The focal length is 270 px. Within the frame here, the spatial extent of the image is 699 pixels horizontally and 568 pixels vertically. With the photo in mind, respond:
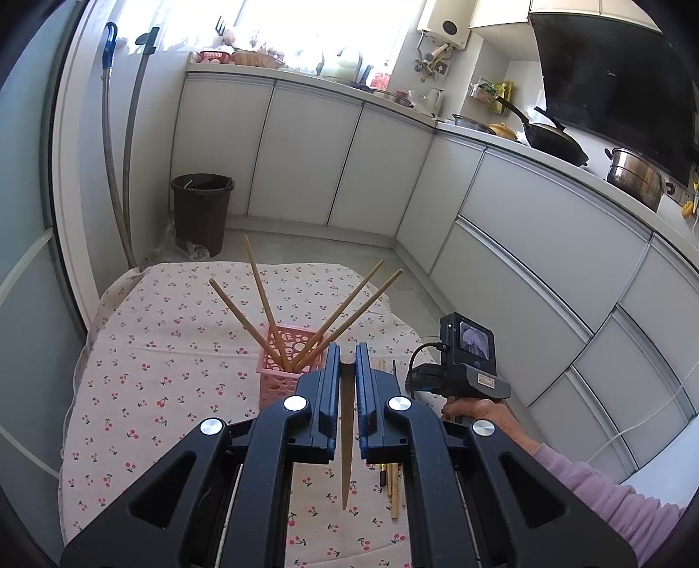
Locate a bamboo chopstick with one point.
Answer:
[347,450]

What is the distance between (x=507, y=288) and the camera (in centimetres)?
79.8

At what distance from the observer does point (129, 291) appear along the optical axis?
16.03 inches

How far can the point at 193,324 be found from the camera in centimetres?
38.5

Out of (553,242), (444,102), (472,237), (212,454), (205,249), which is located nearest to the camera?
(212,454)

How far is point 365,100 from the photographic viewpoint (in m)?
0.998

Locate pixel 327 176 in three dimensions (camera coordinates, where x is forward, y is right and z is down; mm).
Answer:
(1183, -102, -504)

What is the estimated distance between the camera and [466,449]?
5.9 centimetres

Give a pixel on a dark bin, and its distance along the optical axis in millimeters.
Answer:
(201, 210), 834 millimeters

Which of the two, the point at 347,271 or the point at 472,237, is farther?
the point at 472,237

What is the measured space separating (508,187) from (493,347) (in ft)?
2.382

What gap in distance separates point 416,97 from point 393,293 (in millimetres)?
1254

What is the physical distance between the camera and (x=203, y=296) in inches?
17.56

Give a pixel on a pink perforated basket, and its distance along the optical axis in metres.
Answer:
(280, 380), 0.269 metres

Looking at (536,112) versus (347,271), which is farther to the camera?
(536,112)

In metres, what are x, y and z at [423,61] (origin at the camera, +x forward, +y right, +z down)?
(1.282, 0.493, -1.492)

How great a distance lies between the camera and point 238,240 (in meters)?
1.160

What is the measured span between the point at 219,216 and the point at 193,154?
1.183ft

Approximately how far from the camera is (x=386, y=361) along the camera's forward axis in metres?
0.458

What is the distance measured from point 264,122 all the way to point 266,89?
0.501 feet
